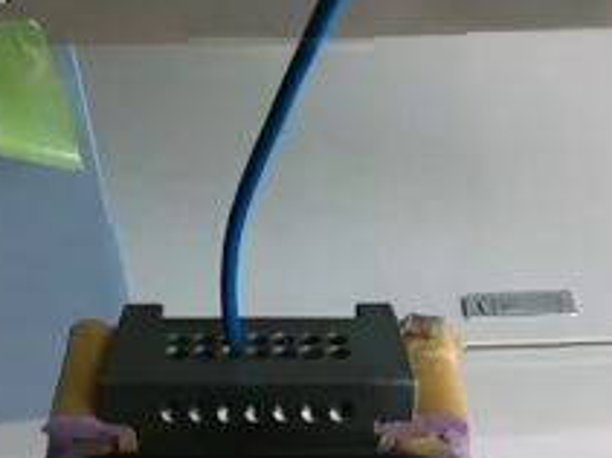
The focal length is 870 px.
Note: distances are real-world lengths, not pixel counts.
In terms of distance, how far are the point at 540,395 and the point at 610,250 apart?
24.5 centimetres

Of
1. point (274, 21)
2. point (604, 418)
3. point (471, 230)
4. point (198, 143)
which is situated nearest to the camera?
point (274, 21)

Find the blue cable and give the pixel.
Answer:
(271, 143)

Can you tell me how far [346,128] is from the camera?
1.859 feet

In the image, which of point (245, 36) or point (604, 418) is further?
point (604, 418)

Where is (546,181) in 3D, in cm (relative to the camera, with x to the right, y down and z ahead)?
(17.2, -3.4, 63.9)

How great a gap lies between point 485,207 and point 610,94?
0.461 feet

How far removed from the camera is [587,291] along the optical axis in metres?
0.805

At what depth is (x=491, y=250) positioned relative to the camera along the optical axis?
72.1cm

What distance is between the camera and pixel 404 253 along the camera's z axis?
2.362ft

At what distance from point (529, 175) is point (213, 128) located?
233 millimetres

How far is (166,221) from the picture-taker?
63.5 cm

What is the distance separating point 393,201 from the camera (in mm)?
648

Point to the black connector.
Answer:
[256,384]

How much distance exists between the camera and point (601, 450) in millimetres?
1037

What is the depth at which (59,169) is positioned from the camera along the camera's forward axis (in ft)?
1.802

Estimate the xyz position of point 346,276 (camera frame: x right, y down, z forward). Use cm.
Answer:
(3.4, 4.1, 74.8)

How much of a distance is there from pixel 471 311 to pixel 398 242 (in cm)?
16.4
